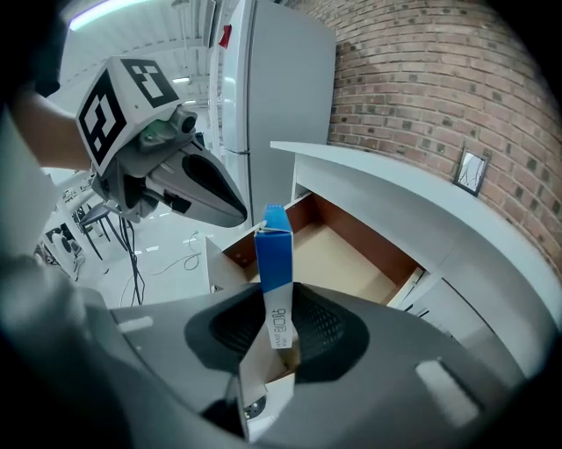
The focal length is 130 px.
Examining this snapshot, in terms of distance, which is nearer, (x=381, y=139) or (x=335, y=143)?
(x=381, y=139)

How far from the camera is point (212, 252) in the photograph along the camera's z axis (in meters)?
0.265

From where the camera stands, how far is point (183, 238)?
103.3cm

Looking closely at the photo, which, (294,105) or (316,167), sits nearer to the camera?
(316,167)

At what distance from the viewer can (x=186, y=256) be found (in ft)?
2.885

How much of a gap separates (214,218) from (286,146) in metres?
0.172

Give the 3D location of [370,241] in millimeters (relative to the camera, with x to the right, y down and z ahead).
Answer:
(182, 45, 236)

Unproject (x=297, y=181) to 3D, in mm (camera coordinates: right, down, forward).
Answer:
(42, -96, 319)

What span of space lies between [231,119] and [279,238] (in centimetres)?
71.1

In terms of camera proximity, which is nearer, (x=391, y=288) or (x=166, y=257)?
(x=391, y=288)

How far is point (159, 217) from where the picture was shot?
4.172 feet

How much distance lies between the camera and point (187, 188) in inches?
3.97

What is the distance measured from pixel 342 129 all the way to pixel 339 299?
0.918 meters

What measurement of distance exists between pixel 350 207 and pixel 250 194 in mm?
580

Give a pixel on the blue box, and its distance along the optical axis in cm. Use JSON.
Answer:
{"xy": [275, 245], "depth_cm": 8.6}

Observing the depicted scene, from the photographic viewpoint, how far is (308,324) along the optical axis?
0.082 meters

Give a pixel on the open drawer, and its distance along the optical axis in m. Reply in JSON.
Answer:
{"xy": [346, 259], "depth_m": 0.291}

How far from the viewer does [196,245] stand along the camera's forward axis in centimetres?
97.3

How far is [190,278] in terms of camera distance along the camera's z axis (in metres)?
0.742
